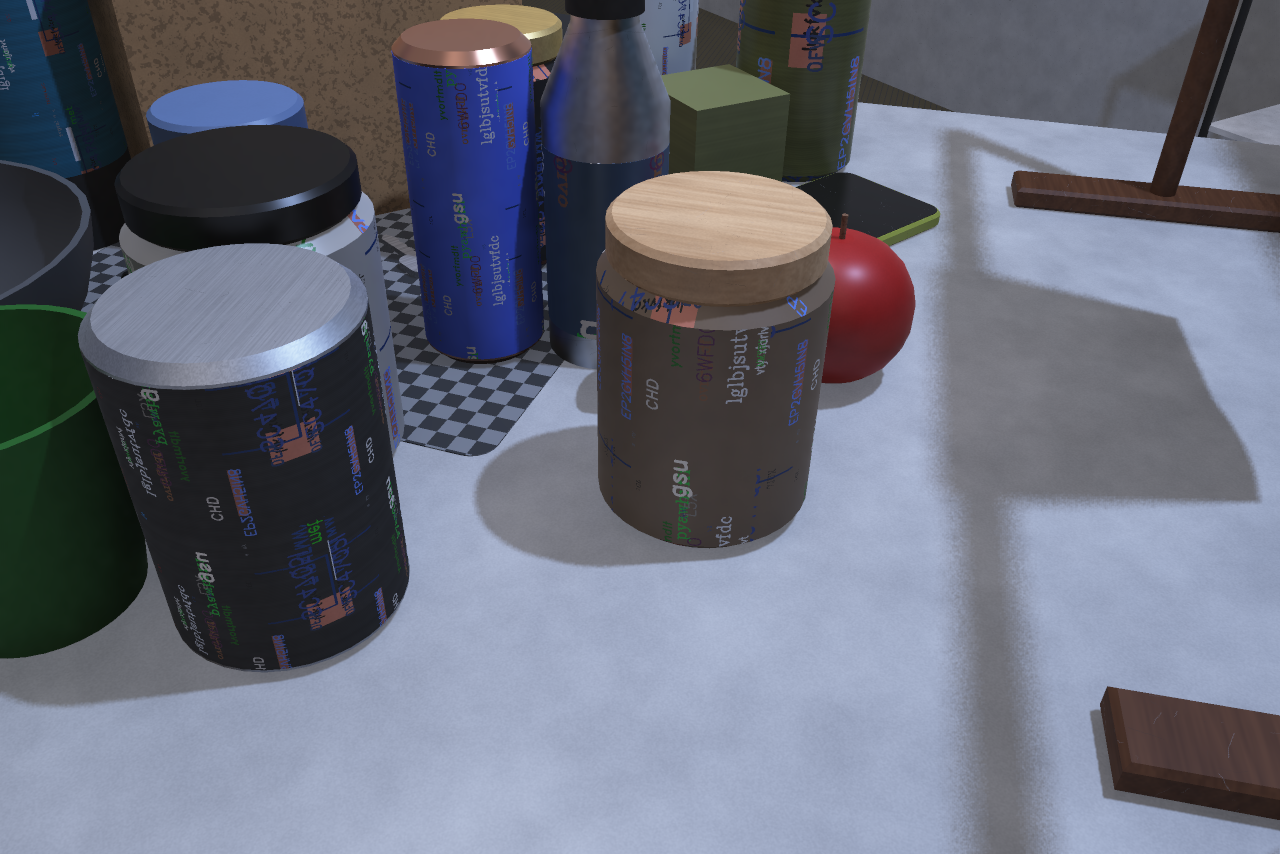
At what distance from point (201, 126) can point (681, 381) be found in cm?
20.3

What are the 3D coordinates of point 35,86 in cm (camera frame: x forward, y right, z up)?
(49.3, -28.3, 15.9)

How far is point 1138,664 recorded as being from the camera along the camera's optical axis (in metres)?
0.33

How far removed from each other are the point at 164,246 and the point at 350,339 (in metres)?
0.09

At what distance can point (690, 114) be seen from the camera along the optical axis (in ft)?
1.83

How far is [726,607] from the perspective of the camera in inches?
13.53

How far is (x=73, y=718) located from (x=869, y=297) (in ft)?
1.01

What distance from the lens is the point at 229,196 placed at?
1.053 feet

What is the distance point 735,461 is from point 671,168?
299mm

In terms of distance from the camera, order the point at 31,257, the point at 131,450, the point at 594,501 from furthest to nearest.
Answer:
the point at 31,257 > the point at 594,501 > the point at 131,450

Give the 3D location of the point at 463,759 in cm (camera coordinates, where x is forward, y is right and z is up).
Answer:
(29.4, -4.9, -9.3)

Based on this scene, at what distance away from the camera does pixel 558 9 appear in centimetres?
444.9

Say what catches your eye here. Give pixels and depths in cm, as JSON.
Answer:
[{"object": "jar", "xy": [710, 354], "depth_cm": 31.4}]

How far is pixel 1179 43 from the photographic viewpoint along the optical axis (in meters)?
2.76

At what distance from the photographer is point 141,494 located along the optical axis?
28.3 centimetres

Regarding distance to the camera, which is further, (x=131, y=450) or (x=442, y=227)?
(x=442, y=227)

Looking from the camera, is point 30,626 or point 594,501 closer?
point 30,626

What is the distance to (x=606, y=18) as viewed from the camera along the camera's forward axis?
383mm
